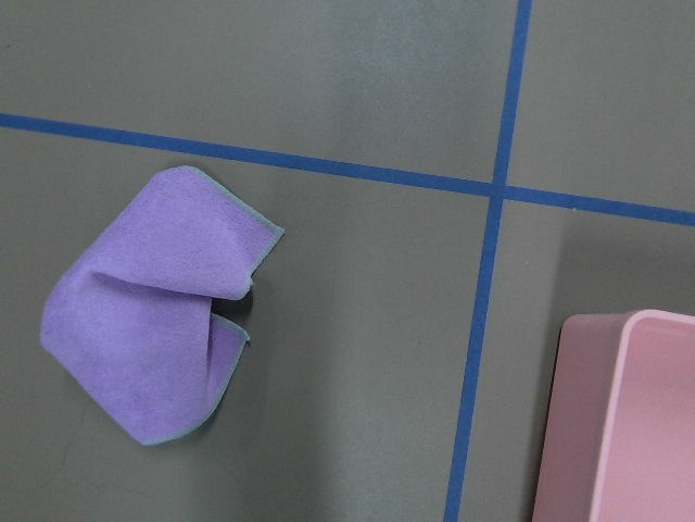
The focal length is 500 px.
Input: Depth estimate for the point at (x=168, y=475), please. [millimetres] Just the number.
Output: 366
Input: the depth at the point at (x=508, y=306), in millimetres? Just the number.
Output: 365
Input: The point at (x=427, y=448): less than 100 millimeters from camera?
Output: No.
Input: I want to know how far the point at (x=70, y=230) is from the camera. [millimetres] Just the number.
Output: 375
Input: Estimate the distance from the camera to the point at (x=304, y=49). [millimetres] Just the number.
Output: 375
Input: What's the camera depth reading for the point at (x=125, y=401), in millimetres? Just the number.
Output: 336
